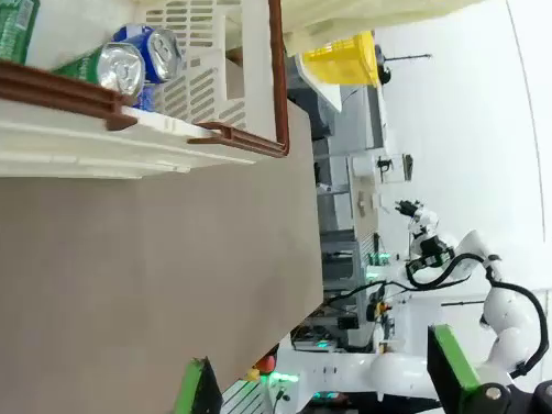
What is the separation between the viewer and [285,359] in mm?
1082

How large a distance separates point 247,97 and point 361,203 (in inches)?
102.49

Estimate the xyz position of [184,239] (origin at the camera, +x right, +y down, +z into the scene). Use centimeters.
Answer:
(-13.6, 4.7, 57.2)

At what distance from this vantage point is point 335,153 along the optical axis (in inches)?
176.26

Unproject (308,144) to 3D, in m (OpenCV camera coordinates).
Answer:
(0.097, -0.193, 1.200)

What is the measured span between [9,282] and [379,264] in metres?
2.988

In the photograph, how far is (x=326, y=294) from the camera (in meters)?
3.155

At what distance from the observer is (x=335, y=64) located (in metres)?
1.239

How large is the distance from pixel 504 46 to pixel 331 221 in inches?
118.43

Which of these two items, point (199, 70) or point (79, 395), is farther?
point (199, 70)

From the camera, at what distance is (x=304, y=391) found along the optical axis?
3.396ft

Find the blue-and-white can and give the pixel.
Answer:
(156, 52)

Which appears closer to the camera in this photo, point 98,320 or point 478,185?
point 98,320

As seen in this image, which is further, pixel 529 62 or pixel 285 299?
pixel 529 62

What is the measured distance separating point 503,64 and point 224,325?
15.540ft

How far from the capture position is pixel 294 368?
105.2 centimetres

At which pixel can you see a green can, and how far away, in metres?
[6, 24], 0.267 metres

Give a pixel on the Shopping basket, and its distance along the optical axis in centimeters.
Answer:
[218, 37], 43.6 centimeters

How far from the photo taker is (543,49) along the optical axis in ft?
12.335

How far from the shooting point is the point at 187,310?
0.558m
